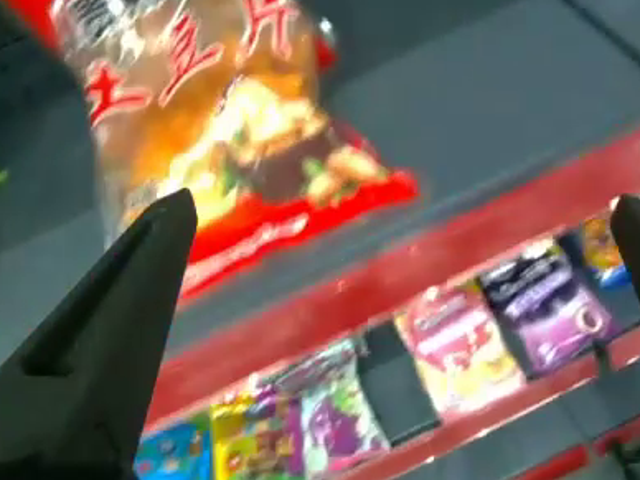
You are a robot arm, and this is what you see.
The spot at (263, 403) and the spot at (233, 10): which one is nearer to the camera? the spot at (233, 10)
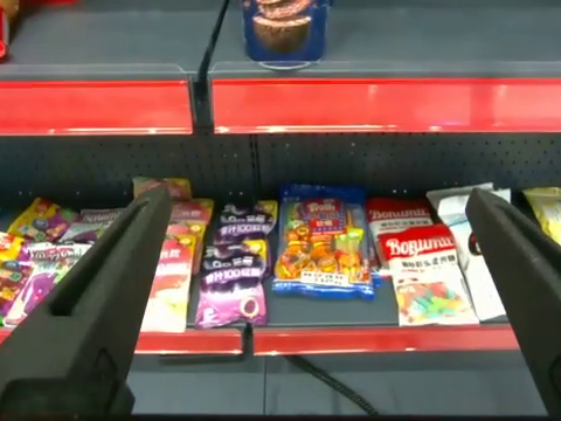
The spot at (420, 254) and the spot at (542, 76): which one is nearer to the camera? the spot at (542, 76)
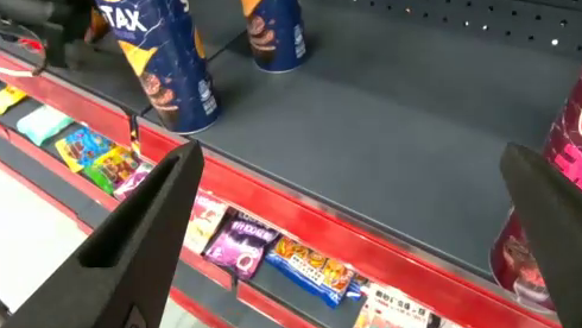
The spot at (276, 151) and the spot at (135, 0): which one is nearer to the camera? the spot at (135, 0)
